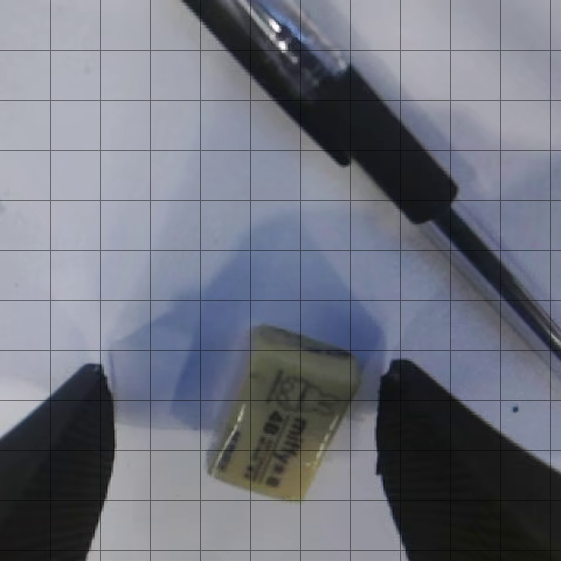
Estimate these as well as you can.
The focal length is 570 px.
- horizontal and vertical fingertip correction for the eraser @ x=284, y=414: right 0.8 cm; down 0.2 cm
